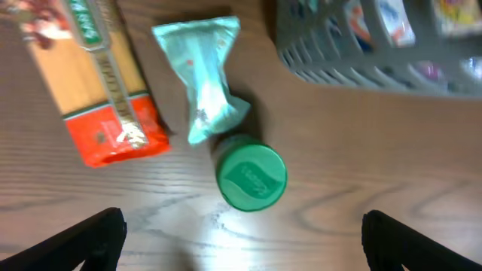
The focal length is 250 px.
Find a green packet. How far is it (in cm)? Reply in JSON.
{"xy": [196, 41], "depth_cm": 23.7}
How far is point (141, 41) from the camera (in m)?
0.266
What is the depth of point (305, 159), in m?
0.324
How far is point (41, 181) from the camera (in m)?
0.268
